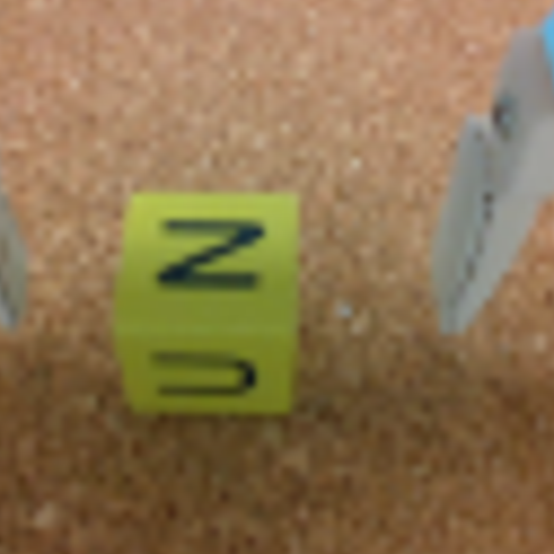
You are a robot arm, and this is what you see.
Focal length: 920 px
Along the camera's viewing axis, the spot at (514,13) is 27.0 centimetres out.
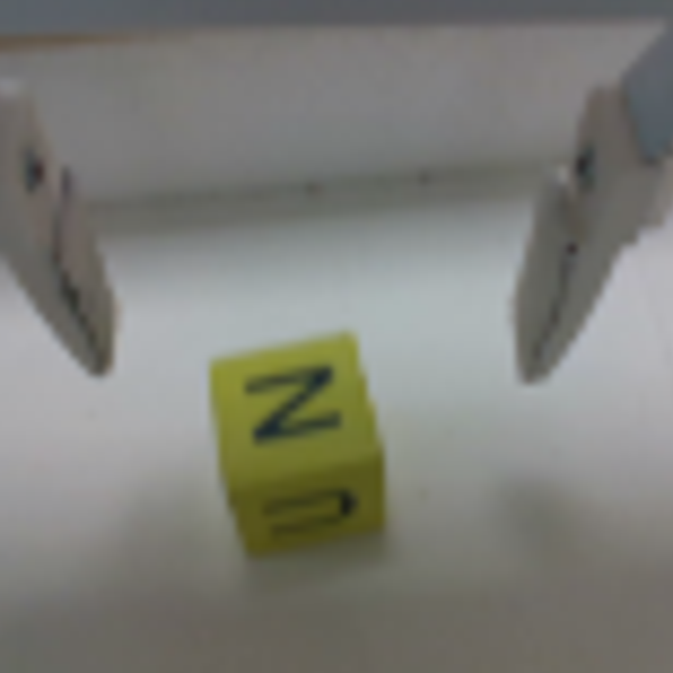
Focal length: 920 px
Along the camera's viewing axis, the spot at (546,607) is 19.6 centimetres out.
